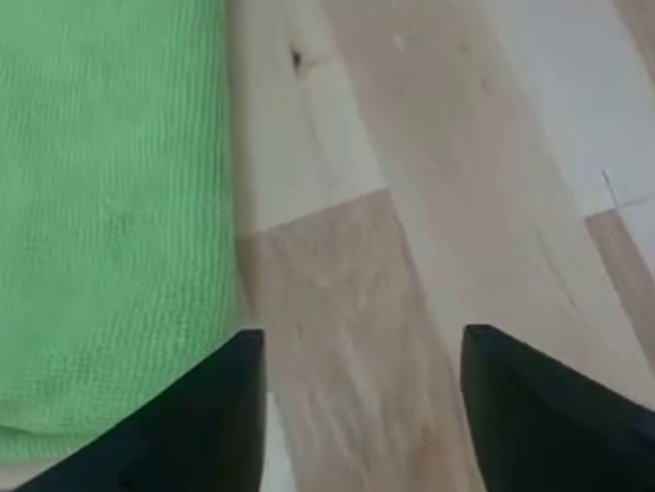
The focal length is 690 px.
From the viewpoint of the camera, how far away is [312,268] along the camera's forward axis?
0.185m

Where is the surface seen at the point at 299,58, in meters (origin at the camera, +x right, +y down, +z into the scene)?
(-0.009, -0.056, 0.205)

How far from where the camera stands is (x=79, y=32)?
0.723 ft

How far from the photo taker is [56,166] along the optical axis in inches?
8.20

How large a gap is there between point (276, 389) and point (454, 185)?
7.1 centimetres

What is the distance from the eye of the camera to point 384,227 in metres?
0.185

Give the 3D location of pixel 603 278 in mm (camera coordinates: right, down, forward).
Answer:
(67, 8, 171)

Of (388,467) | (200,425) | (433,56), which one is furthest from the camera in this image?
(433,56)

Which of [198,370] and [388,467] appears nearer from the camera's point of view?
[198,370]

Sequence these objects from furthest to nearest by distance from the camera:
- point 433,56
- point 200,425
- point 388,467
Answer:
point 433,56, point 388,467, point 200,425

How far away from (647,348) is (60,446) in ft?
0.499

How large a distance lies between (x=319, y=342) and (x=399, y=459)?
3.5cm

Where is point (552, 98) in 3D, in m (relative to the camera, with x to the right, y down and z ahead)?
(0.060, -0.040, 0.187)

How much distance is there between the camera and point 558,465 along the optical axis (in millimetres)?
75

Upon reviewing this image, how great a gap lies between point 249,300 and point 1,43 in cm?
12.8

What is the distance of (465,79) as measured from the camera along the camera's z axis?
19.3 centimetres

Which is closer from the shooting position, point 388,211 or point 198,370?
point 198,370

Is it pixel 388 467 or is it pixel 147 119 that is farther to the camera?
pixel 147 119

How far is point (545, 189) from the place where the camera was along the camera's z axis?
0.592 feet

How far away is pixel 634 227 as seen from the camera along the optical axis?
0.570ft

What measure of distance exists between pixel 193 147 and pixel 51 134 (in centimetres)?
4.9

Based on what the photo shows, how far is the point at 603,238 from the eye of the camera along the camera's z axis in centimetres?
17.4

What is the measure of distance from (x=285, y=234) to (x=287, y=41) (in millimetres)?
62
